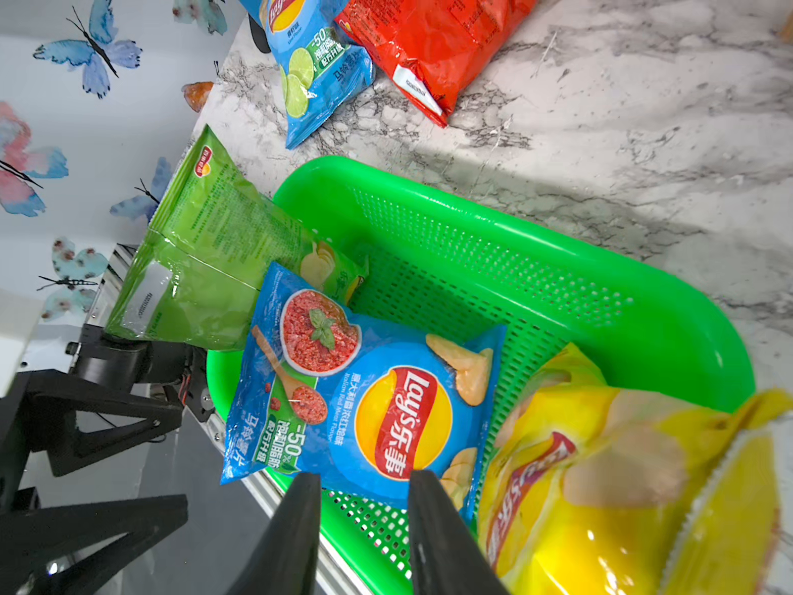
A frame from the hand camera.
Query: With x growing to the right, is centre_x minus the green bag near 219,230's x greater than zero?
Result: yes
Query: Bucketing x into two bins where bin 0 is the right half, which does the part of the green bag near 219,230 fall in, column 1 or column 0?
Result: column 1
